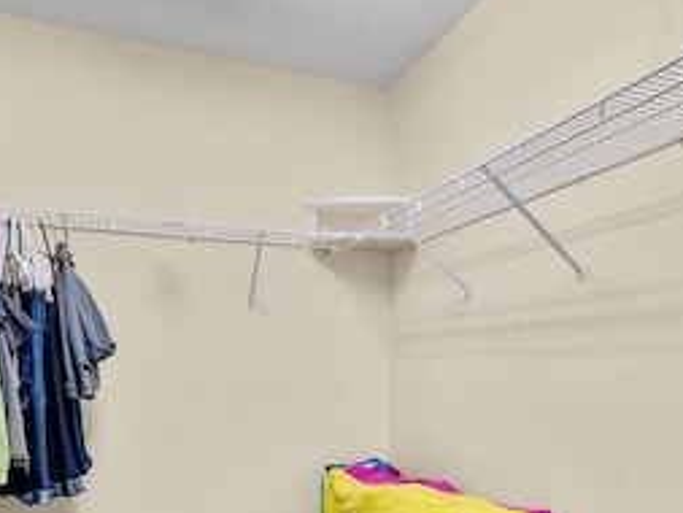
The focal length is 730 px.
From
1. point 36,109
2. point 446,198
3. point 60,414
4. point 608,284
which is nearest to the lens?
point 608,284

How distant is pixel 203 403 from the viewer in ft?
10.9

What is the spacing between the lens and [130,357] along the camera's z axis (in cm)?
326

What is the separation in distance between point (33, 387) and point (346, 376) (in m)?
1.28

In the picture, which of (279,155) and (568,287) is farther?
(279,155)

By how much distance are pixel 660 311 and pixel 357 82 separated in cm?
228

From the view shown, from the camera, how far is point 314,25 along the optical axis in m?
3.15

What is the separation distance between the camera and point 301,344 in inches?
136

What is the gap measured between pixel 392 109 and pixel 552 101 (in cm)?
146

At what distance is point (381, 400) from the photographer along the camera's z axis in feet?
11.5

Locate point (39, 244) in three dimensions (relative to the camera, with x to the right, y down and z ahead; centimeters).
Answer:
(-112, -2, 320)

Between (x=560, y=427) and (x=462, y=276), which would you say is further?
(x=462, y=276)

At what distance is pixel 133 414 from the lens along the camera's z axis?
3221 mm

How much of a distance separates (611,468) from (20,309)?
2.06 m

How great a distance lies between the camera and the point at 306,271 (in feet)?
11.5

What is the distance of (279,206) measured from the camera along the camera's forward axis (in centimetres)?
352

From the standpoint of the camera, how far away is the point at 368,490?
104 inches

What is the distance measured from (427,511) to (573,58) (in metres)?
1.49

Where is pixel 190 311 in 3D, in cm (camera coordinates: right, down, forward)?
(-61, 25, 335)

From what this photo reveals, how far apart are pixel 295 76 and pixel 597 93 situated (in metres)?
1.84

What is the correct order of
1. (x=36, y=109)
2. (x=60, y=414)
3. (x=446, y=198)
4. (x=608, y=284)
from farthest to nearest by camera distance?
(x=36, y=109), (x=60, y=414), (x=446, y=198), (x=608, y=284)

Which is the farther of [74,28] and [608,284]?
[74,28]

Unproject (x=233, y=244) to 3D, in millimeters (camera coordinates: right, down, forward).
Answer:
(-438, -37, 3427)
